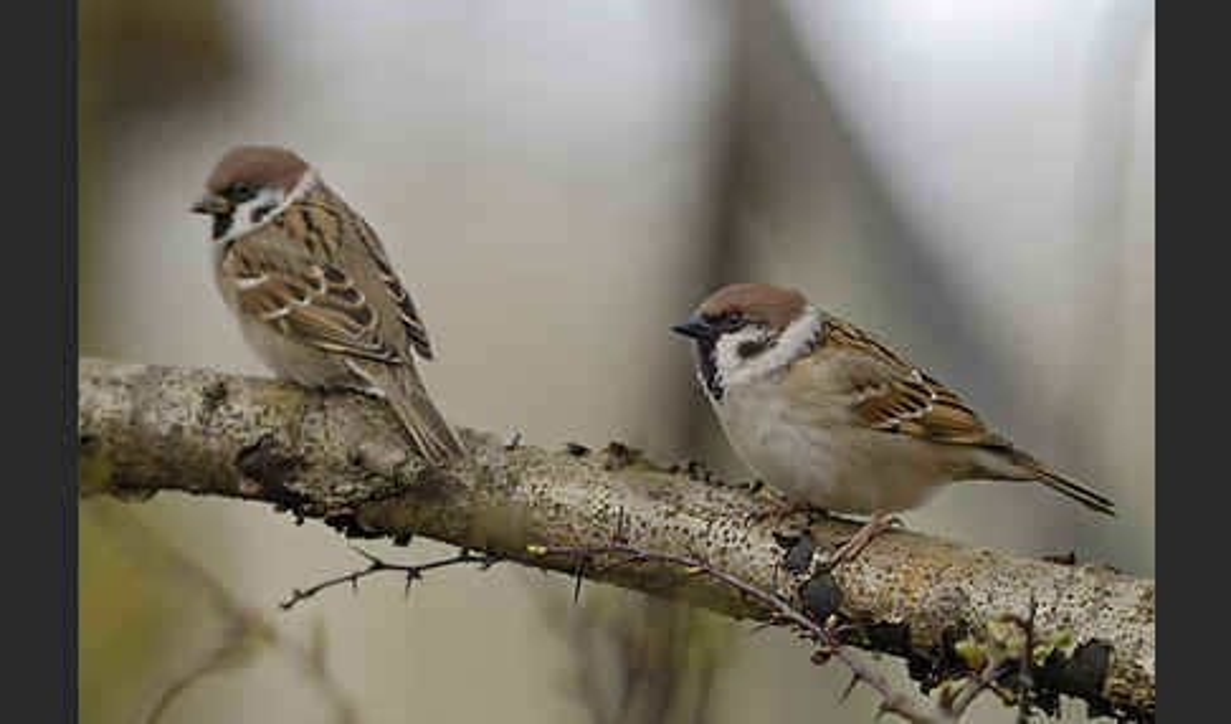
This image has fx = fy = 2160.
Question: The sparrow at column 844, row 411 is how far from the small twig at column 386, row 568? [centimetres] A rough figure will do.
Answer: Just about 18 cm.

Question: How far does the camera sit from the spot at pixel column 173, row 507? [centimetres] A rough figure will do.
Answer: Somewhere near 66 cm.

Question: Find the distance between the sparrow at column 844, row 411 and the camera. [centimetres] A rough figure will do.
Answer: Roughly 66 cm.

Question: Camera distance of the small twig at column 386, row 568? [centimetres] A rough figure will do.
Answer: Roughly 53 cm.

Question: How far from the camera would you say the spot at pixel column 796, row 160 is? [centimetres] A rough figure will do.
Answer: Maybe 77 cm.

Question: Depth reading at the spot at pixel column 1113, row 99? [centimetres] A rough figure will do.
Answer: About 64 cm.

